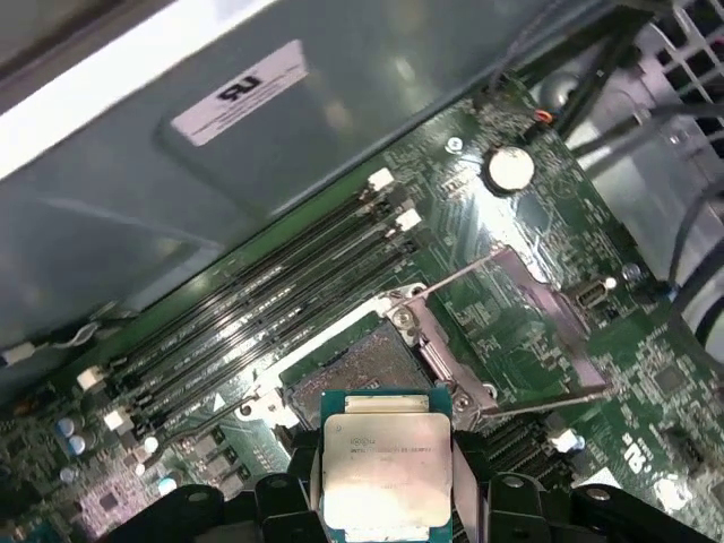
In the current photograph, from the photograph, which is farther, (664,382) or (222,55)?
(664,382)

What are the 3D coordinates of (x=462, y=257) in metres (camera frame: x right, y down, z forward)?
(0.047, -0.009, 0.206)

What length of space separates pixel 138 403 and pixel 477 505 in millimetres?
149

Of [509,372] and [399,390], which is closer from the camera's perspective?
[399,390]

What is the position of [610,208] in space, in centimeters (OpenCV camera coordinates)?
(12.4, -3.4, 22.0)

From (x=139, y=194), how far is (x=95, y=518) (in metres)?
0.175

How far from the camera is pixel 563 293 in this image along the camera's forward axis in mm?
206

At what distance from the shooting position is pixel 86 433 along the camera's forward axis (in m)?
0.200

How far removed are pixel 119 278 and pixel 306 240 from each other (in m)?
0.078

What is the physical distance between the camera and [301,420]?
19.9cm

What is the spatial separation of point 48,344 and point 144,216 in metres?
0.090

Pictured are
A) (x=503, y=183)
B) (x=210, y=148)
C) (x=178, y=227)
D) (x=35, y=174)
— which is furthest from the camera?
(x=503, y=183)

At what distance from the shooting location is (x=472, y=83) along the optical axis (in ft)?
0.659

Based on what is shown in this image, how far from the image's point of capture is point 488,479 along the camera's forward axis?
0.377ft

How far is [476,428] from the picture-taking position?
0.205m

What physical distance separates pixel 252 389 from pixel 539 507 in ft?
0.448

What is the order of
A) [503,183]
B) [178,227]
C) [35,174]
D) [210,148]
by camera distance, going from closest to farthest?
[35,174] < [210,148] < [178,227] < [503,183]

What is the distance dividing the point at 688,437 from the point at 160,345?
9.66 inches

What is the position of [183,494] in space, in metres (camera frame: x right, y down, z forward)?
(-0.041, 0.051, 0.104)

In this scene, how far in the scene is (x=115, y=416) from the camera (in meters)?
0.184

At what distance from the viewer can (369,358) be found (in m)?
0.201

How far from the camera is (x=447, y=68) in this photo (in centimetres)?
16.2
